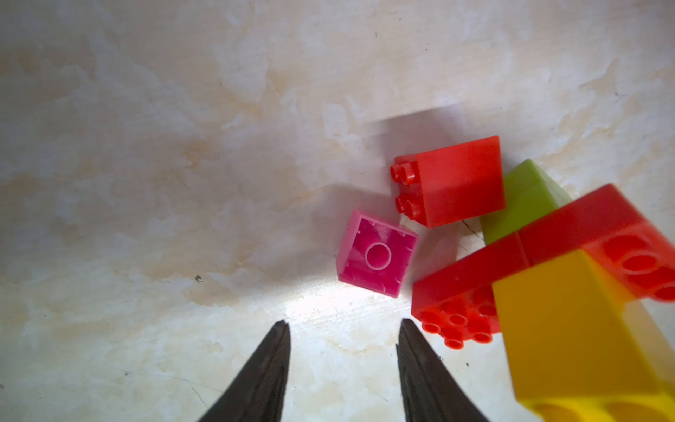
how far is the yellow brick at (570, 328) off the gripper centerline, left or right?
6.7 centimeters right.
how far is the hand from the separate red brick at (456, 178) at the finger tips
8.0 centimeters.
Is the gap between the fingertips and the green brick at (526, 197) smaller than 20 centimeters? (yes/no)
Yes.
Vertically, in the gripper's view, how far is the yellow brick at (570, 328) from the jaws' center line?
2.7 centimeters up.
Which direction along each gripper axis, and how far, to get the fingertips on the pink brick at (376, 254)?
1.8 centimeters right; 1.4 centimeters up; 3.1 centimeters forward.
